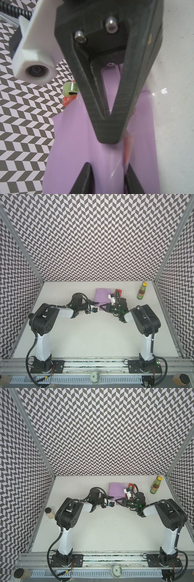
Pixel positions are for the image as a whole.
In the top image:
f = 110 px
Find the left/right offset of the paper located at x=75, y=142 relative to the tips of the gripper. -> For the paper located at x=75, y=142: 3.5 centimetres left.
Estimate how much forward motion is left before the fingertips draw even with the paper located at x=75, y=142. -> The paper located at x=75, y=142 is 5.4 centimetres ahead.
